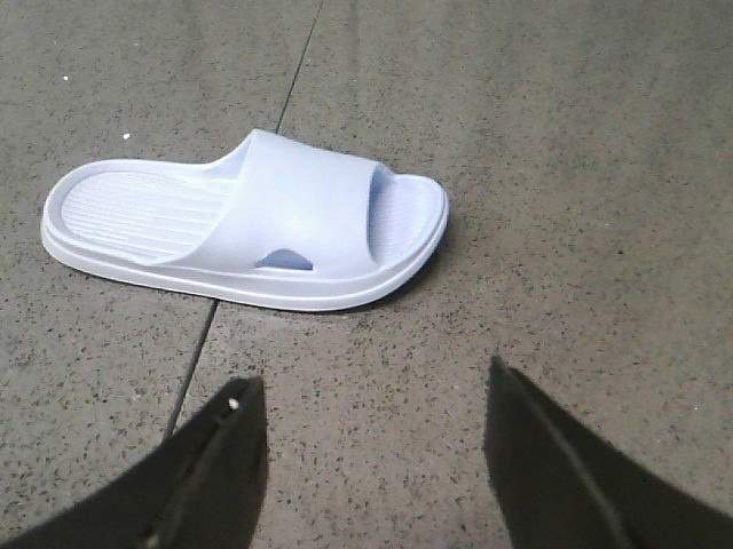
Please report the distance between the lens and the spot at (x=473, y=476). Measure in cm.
approximately 25.4 centimetres
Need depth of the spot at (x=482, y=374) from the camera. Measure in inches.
approximately 11.4 inches
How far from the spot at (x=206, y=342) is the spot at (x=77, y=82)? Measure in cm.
approximately 30.2 centimetres
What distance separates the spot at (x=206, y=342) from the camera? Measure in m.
approximately 0.301 metres
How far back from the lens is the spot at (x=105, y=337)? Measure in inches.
approximately 11.9 inches
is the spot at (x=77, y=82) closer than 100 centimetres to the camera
yep
